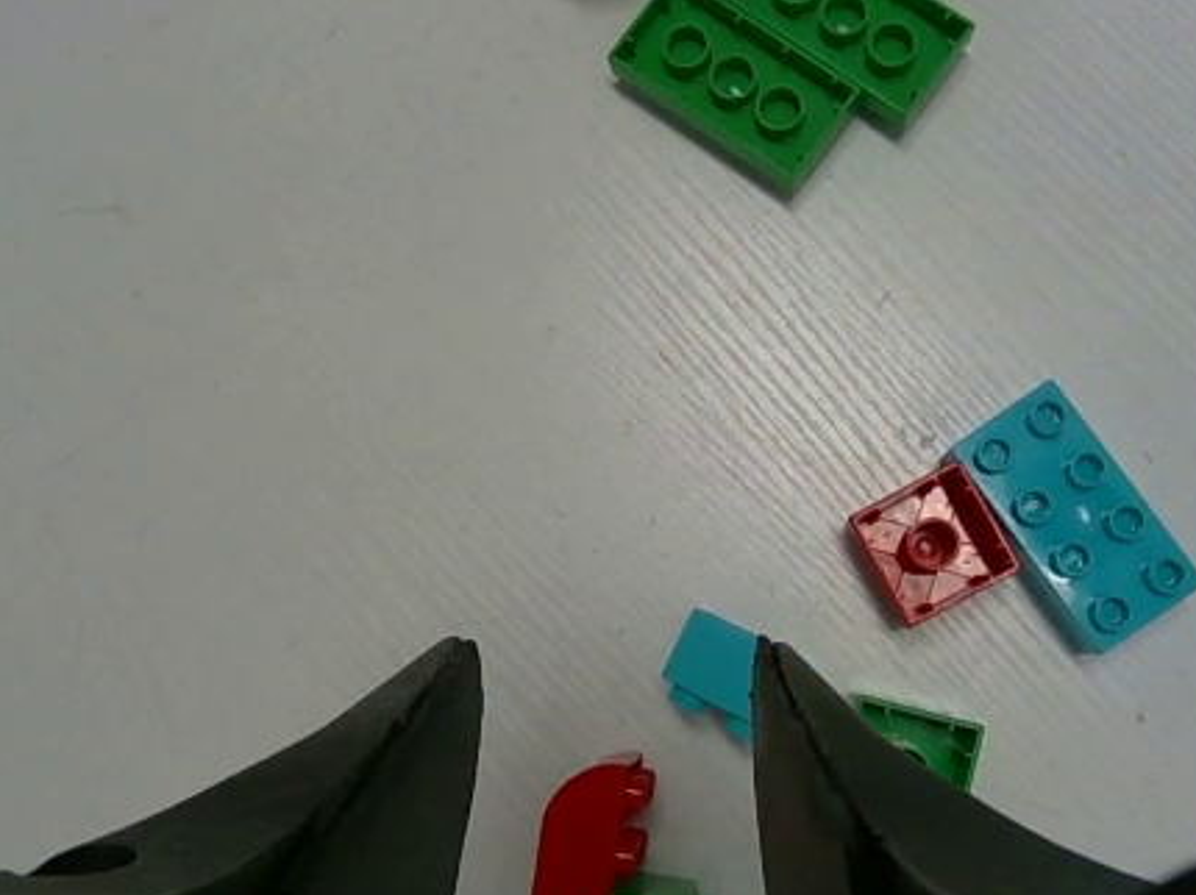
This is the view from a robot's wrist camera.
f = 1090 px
To slide the blue lego located at x=1108, y=565 toward the centre of the photo, which side of it should you push on, left or right?
Answer: right
Suppose a toy car drives from the blue lego located at x=1108, y=565 straight to the photo's left side. Does it have to cross the middle of the photo?
Answer: yes
